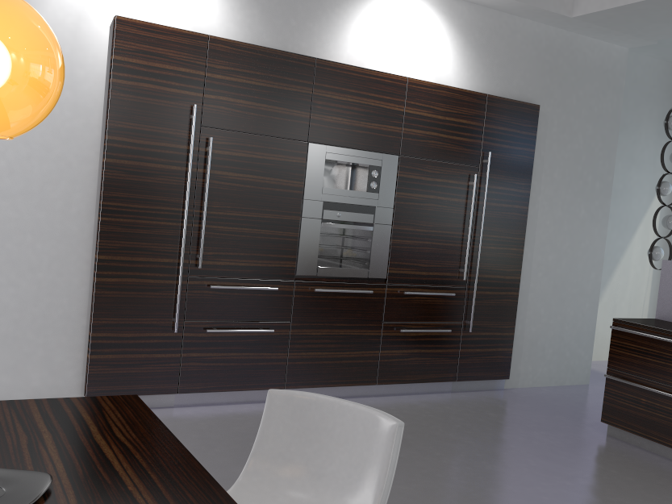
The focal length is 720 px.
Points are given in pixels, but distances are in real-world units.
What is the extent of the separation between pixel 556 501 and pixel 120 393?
8.91 feet

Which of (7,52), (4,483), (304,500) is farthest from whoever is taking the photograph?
(304,500)

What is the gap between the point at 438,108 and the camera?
5.64 metres

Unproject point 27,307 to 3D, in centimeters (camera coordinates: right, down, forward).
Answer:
(-188, 34, 434)

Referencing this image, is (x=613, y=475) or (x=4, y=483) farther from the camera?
(x=613, y=475)

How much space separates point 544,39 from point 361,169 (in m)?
2.14

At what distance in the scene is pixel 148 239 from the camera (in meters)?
4.60

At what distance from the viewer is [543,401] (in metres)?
6.04

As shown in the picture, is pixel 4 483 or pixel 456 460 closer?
pixel 4 483

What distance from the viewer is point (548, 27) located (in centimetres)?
621

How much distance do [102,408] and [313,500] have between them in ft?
2.39

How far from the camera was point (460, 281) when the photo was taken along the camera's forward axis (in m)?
5.93

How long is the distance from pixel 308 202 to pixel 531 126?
7.32ft

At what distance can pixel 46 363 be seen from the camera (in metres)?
4.43

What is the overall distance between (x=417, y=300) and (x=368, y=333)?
511 millimetres

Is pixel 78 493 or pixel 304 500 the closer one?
pixel 78 493

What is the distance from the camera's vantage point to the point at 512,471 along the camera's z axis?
14.0 ft

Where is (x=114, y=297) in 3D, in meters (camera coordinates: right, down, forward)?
(-1.41, 0.29, 4.53)

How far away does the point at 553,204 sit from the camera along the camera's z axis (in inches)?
254

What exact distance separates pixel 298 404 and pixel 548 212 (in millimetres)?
4547

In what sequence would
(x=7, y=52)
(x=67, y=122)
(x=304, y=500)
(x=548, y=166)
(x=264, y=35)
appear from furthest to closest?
(x=548, y=166) > (x=264, y=35) > (x=67, y=122) > (x=304, y=500) > (x=7, y=52)

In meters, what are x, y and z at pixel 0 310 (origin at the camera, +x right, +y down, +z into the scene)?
(-2.01, 0.35, 4.26)

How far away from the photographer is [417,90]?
5.53 m
